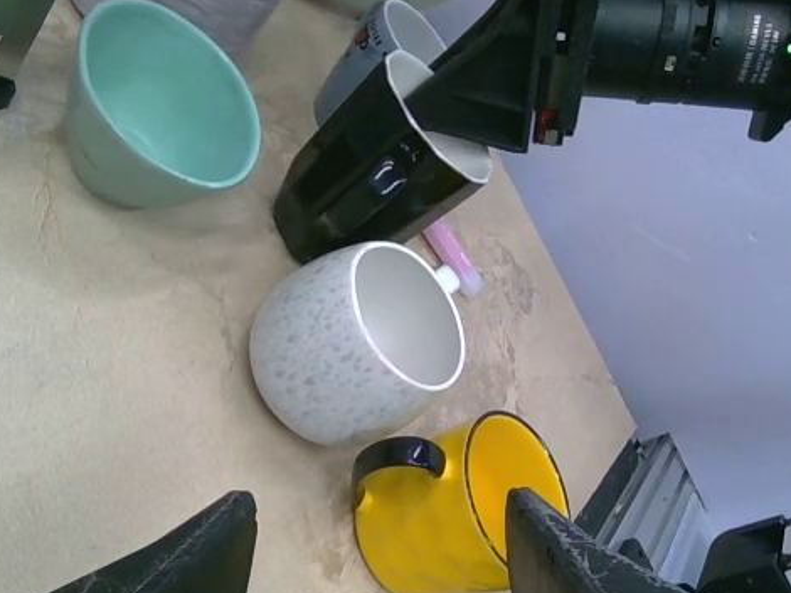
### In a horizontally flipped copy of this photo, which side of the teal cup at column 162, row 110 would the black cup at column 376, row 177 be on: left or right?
left

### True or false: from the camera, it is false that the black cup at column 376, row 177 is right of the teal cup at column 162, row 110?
false

